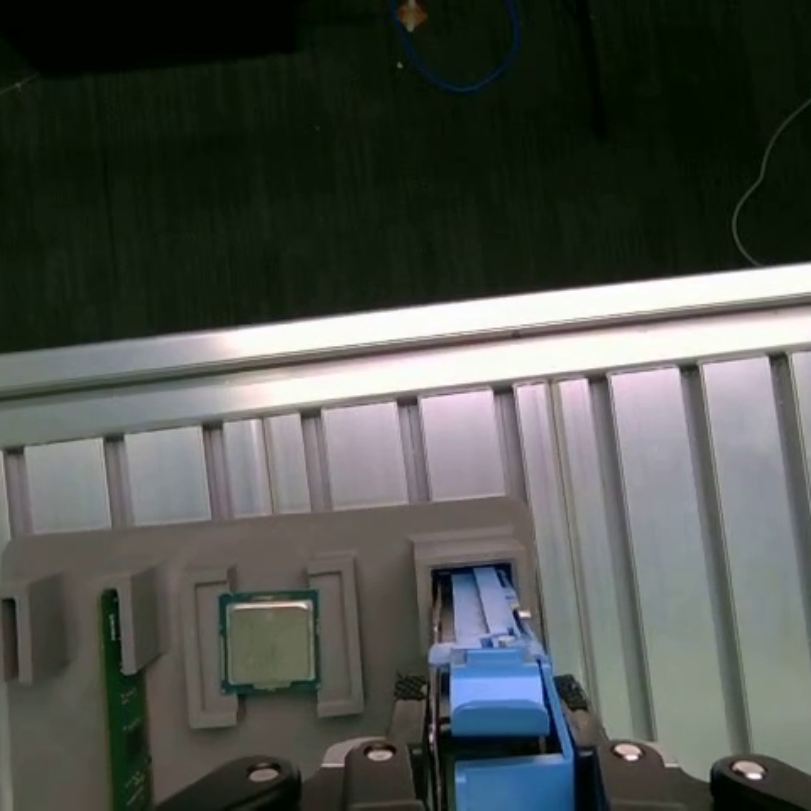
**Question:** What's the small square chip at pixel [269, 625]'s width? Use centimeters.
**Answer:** around 3.5 centimeters

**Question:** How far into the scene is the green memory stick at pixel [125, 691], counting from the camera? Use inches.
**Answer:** around 9.5 inches

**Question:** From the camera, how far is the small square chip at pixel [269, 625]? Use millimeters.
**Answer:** around 248 millimeters

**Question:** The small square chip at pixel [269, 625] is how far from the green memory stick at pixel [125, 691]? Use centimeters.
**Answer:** around 5.6 centimeters

